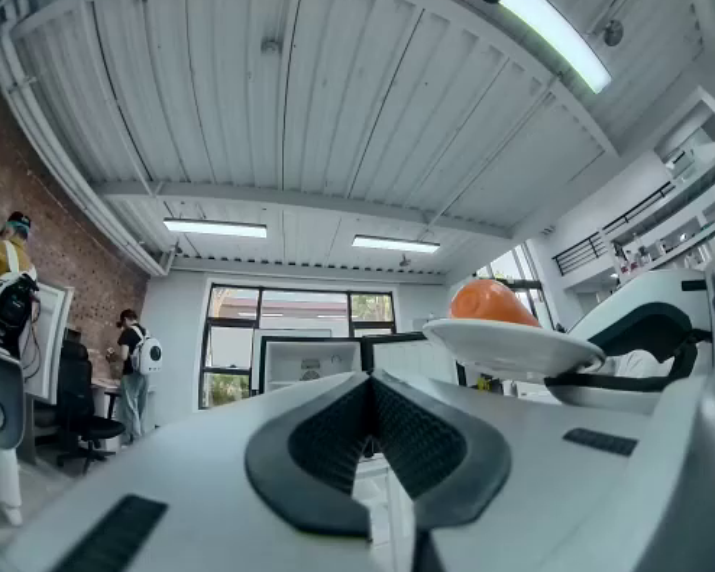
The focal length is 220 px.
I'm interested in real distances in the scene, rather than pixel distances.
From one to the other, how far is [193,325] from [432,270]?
15.552 feet

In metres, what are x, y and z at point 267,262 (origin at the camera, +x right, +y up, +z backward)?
(-1.623, 0.400, -3.754)

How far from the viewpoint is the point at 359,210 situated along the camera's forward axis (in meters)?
2.330

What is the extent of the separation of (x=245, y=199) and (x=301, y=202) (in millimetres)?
584

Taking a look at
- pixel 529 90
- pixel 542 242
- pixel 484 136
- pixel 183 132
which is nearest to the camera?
pixel 529 90

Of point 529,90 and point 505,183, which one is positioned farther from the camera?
point 505,183

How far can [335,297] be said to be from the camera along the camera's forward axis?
4.334 meters

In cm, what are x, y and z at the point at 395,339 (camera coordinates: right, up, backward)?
(15.8, -22.4, -89.0)

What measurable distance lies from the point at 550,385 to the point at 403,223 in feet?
8.504

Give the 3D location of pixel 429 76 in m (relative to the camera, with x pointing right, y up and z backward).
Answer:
(0.511, 1.516, -1.130)

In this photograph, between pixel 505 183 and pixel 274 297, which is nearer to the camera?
pixel 505 183

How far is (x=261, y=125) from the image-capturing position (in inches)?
56.84

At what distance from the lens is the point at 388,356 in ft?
2.828

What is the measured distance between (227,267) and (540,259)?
31.066 feet

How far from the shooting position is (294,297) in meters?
4.113

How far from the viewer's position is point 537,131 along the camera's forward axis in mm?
1438

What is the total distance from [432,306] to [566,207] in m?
3.146

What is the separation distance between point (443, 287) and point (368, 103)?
427.9 centimetres

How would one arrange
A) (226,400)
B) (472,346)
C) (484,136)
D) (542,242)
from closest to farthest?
(472,346) < (484,136) < (226,400) < (542,242)

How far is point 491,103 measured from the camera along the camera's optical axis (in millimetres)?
1278

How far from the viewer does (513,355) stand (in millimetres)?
97

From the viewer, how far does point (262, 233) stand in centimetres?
227.1

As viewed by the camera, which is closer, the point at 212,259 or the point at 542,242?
the point at 212,259
